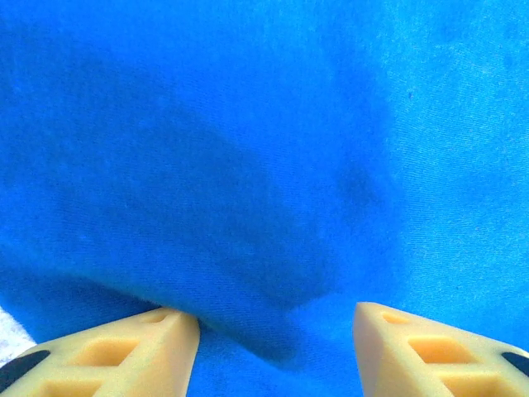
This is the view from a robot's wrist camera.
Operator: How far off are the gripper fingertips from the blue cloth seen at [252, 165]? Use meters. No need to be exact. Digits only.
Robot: 0.04
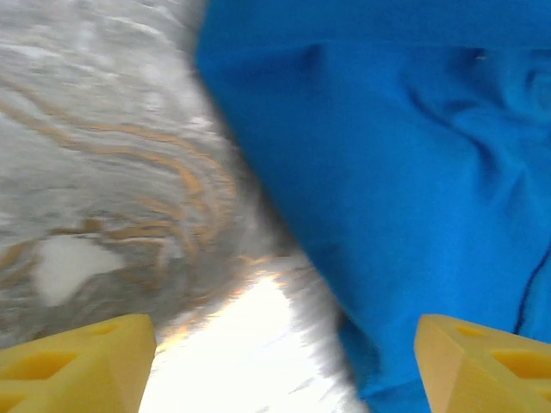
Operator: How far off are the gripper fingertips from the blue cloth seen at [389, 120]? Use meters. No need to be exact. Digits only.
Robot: 0.08
